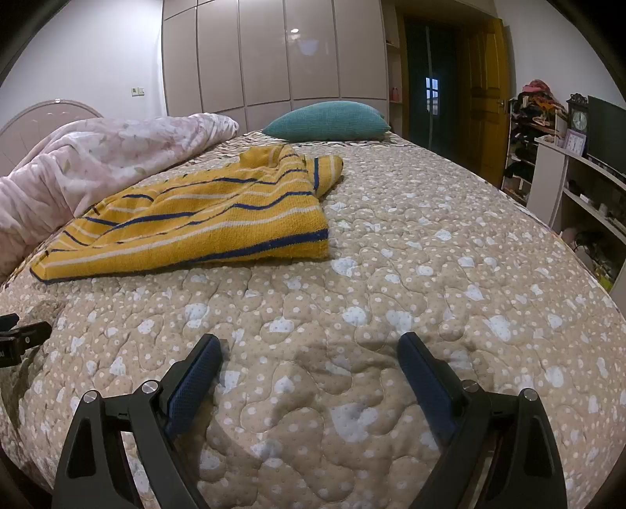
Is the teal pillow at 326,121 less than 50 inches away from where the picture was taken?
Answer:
yes
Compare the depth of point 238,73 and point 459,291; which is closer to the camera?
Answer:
Point 459,291 is closest.
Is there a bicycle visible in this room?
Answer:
No, there is not.
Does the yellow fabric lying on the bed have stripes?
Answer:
Yes, the yellow fabric is striped.
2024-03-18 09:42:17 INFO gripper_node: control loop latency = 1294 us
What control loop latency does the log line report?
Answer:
The log line reports a control loop latency of 1294 us.
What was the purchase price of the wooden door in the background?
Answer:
The photo cannot show that.
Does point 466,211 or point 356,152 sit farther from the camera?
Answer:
Point 356,152 lies farther out.
